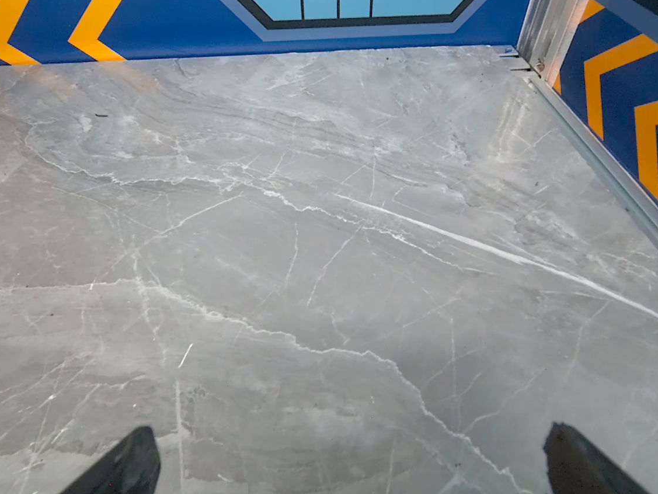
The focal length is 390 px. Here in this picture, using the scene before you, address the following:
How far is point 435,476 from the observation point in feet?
0.537

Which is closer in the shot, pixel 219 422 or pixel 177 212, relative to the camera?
pixel 219 422

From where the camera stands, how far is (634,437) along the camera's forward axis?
17.0cm

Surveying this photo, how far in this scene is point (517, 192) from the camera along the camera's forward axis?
10.37 inches

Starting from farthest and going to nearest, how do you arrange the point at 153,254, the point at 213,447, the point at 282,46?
1. the point at 282,46
2. the point at 153,254
3. the point at 213,447

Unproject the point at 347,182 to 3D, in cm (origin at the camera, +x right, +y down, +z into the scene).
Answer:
(1.4, -4.3, 27.1)

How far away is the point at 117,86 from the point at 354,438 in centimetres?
33.7

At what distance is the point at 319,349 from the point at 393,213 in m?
0.099

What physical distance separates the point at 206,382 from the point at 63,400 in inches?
2.43

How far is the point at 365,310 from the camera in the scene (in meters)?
0.211

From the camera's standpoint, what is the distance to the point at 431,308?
0.691 feet

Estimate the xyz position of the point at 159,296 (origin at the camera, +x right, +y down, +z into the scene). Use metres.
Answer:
(-0.090, 0.024, 0.219)

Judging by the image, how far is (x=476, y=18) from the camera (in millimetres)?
418

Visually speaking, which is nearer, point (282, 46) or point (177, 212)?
point (177, 212)

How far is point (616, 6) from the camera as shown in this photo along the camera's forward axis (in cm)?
33.7

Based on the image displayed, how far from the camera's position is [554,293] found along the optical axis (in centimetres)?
21.4

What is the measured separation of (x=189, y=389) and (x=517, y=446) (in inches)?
5.80

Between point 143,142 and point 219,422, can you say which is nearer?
point 219,422

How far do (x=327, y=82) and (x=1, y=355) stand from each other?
0.944ft

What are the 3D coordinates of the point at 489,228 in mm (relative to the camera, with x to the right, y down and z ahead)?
(103, -11, 243)

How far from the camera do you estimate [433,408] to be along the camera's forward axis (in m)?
0.180

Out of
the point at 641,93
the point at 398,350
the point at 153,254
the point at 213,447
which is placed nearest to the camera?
the point at 213,447

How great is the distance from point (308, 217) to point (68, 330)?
13.7cm
